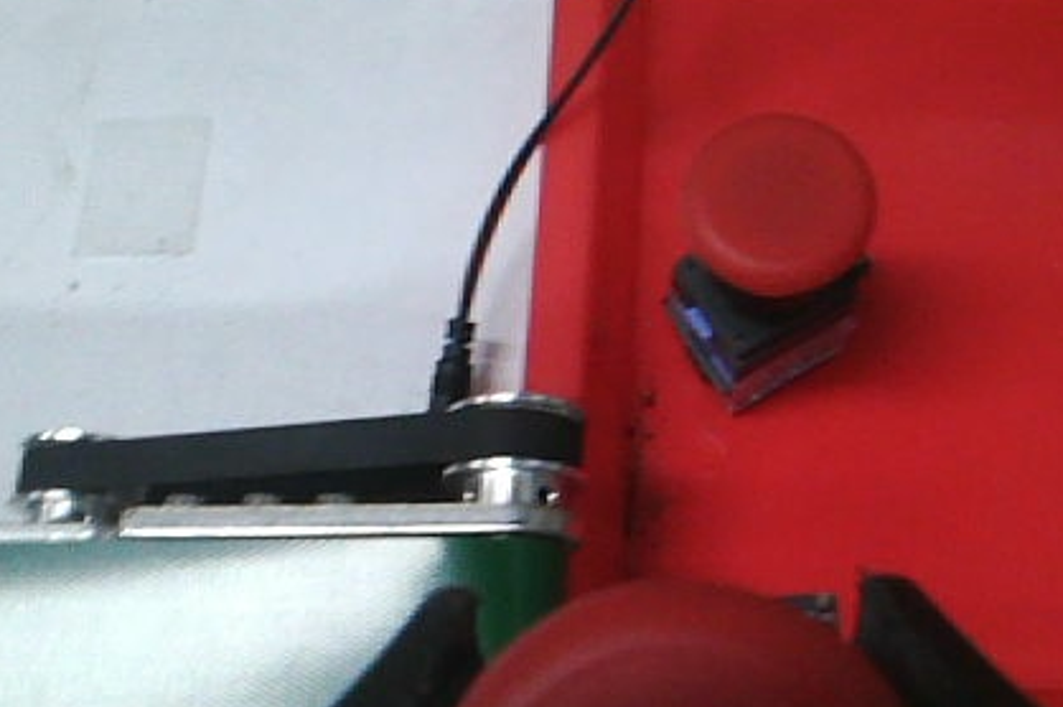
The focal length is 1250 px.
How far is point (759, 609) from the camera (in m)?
0.094
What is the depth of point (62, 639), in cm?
21.7
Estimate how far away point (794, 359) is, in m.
0.288
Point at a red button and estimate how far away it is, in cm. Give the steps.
Position in the image: (781, 192)
Edge pixels: (685, 205), (873, 205)
Apparent size = 873 - 685 = 188 px
True size ~ 3.6 cm
Depth = focal length * true size / apparent size = 1250 * 3.6 / 188 = 23.9 cm
